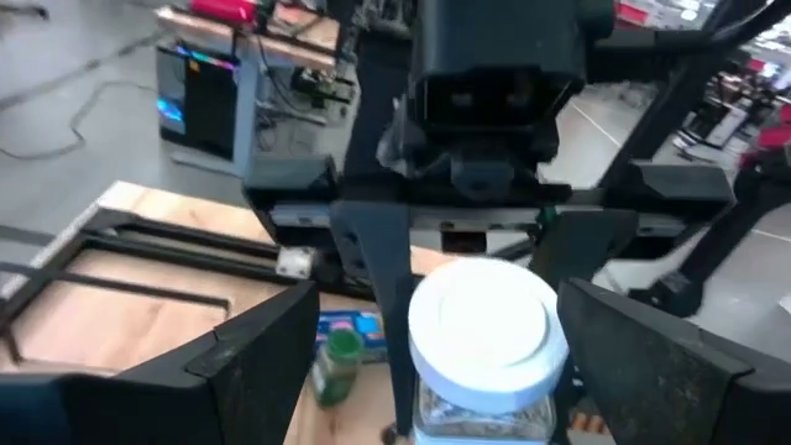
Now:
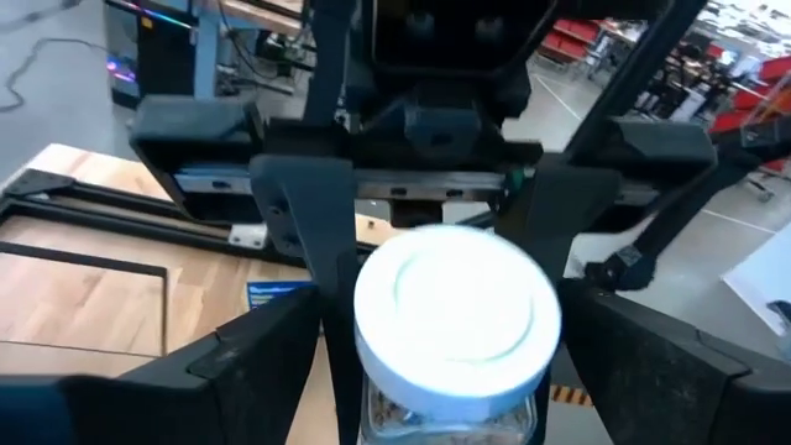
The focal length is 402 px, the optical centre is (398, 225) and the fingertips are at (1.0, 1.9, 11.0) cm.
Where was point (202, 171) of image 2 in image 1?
[290, 209]
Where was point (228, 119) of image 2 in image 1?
[313, 172]
